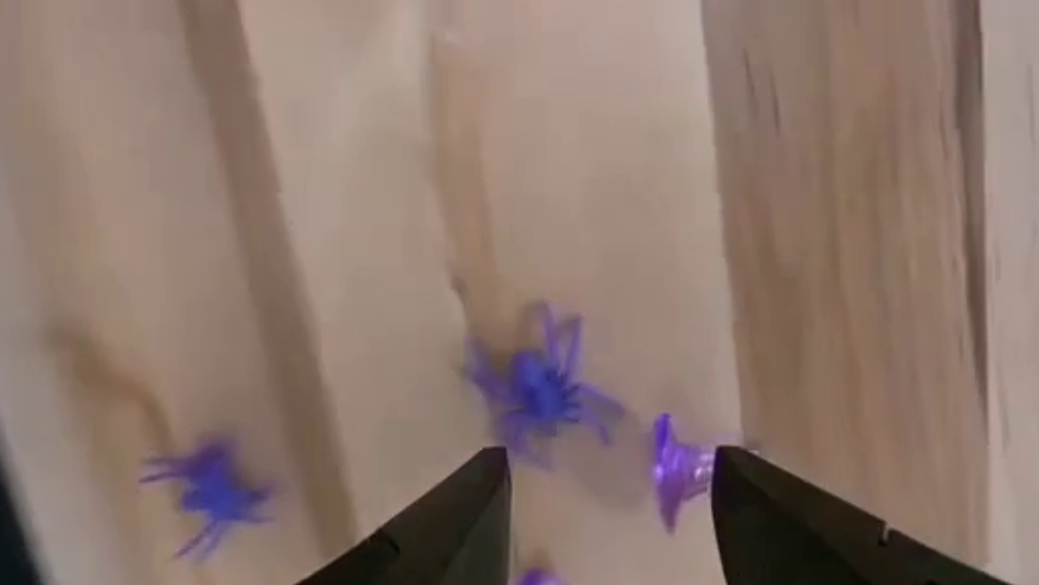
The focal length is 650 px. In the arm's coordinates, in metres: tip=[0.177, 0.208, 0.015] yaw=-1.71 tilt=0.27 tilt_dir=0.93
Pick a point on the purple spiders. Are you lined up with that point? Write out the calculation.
Purple spiders: pixel (543, 388)
Going straight down, the gripper lands at: (639, 427)
Gap right in the picture ≈ -0.019 m
Gap up in the picture ≈ 0.007 m
Picture right, in the arm's axes = (cos(yaw), sin(yaw)) = (cos(-1.71), sin(-1.71)) = (-0.139, -0.990)
Picture up, in the arm's axes = (-sin(yaw), cos(yaw)) = (0.990, -0.139)
Move = gap right · picture right + gap up · picture up = -0.019 · (-0.139, -0.990) + 0.007 · (0.990, -0.139) = (0.010, 0.018) m
Target = tip + move = (0.177, 0.208) + (0.010, 0.018) = (0.187, 0.226) m
Distance to move = √(0.010² + 0.018²) = 0.021 m
Lined up (within 0.02 m)? 0.021 ≥ 0.02, so no
